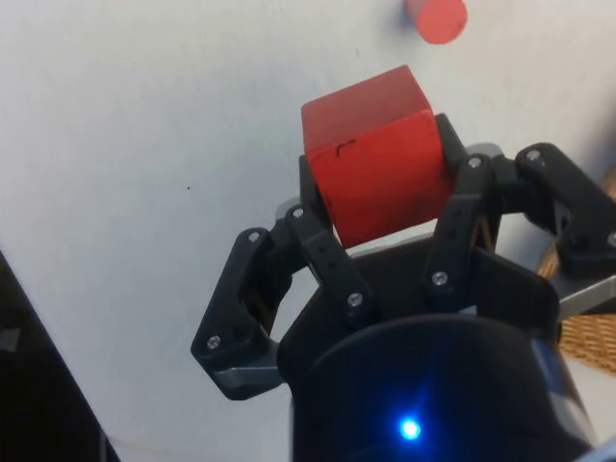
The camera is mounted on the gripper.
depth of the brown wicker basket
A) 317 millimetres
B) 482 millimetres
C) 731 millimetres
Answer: B
